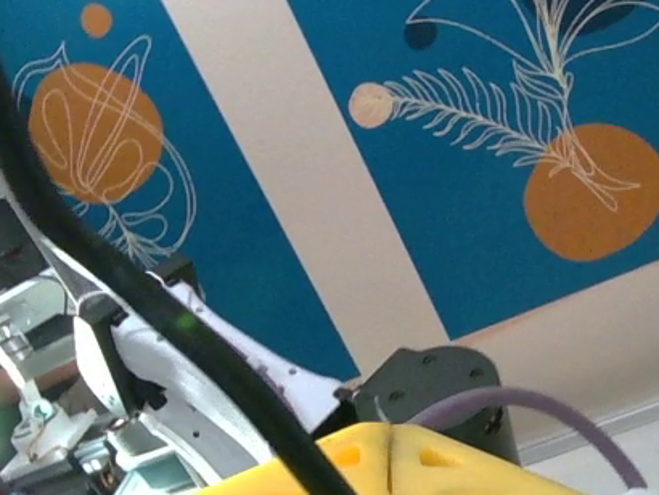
Q1. i need the depth for the spot at (132, 219)
[A] 2781 millimetres
[B] 1818 millimetres
[C] 776 millimetres
[D] 1188 millimetres
A1. C

Q2. The spot at (2, 413) closer than the spot at (94, 36)?
[A] Yes
[B] No
A2. B

Q3. Find the distance between the spot at (256, 476) and the camera.
[A] 17 millimetres
[B] 161 millimetres
[C] 36 millimetres
[D] 76 millimetres
A3. D

Q4. Distance of the spot at (195, 174) from the lens?
[A] 470 millimetres
[B] 1887 millimetres
[C] 1187 millimetres
[D] 747 millimetres
A4. D

Q5. Tell me how far it is between the spot at (132, 219) and the spot at (195, 174).
[A] 99 millimetres
[B] 155 millimetres
[C] 64 millimetres
A5. A

